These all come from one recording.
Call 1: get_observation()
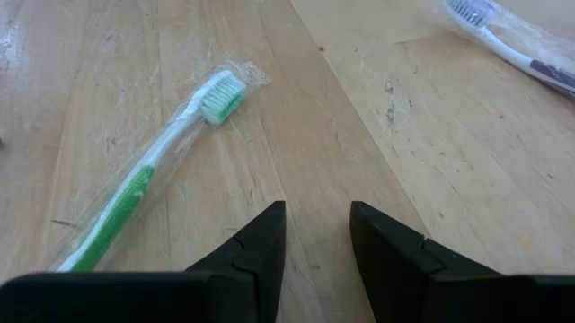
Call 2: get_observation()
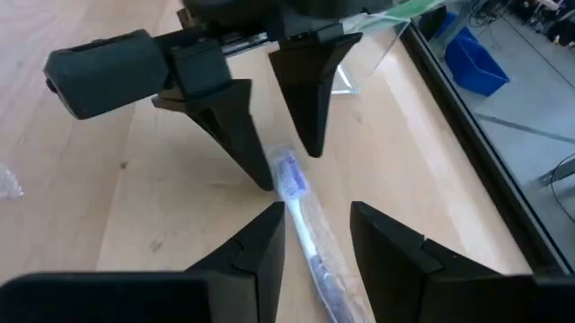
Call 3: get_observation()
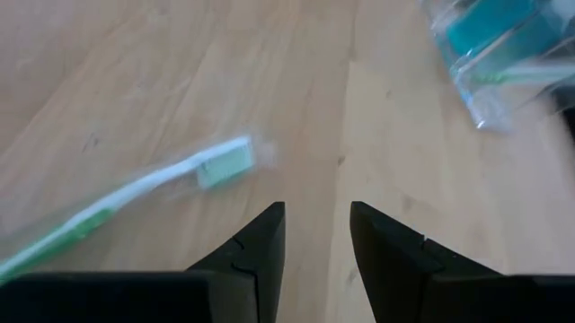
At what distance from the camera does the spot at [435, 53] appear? 0.286 m
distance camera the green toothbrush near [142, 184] 0.120 m
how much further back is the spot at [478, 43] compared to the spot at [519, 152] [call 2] 0.494 m
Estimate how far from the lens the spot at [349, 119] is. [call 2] 0.255 m
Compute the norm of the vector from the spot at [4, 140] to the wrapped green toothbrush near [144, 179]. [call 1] 0.076 m
